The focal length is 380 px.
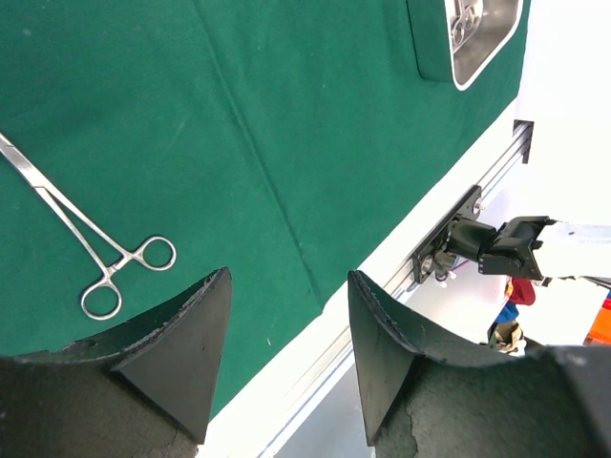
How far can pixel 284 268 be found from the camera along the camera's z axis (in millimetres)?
361

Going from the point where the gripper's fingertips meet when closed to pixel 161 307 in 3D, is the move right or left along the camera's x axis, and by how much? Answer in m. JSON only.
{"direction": "left", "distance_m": 0.033}

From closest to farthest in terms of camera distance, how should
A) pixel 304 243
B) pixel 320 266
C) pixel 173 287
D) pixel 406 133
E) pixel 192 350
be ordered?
pixel 192 350
pixel 173 287
pixel 304 243
pixel 320 266
pixel 406 133

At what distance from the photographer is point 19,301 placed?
0.698 feet

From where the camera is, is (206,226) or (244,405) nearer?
(206,226)

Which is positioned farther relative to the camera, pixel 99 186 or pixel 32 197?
pixel 99 186

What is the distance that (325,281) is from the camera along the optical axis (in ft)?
1.366

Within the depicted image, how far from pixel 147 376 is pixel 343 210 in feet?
1.106

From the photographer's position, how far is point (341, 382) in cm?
52.7

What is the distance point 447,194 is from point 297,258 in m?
0.311

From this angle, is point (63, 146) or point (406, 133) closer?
point (63, 146)

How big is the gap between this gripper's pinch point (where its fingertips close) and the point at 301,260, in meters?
0.223

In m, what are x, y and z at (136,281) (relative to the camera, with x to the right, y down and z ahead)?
(-0.116, 0.034, 0.259)

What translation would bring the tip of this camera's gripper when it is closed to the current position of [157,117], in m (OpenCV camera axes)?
(-0.086, -0.089, 0.084)

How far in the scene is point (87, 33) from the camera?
0.194 m

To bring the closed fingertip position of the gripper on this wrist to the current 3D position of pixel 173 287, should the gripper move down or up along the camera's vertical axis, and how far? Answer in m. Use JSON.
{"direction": "down", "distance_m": 0.024}

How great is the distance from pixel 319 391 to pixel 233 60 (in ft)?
1.342

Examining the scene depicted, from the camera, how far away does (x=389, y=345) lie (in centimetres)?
7.9

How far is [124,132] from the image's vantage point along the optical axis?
22.3 cm

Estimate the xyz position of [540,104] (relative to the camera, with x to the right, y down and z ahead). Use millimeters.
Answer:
(436, -237, 681)

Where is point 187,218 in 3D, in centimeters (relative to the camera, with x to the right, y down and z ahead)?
(-8.4, -1.1, 27.1)

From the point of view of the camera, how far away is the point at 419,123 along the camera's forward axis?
0.443 m

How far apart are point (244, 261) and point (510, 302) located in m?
1.238

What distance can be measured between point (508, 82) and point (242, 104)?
0.506m

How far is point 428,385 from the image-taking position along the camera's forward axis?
0.181 ft

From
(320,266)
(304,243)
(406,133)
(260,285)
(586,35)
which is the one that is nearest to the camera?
(260,285)

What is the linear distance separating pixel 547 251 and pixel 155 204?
1.542 ft
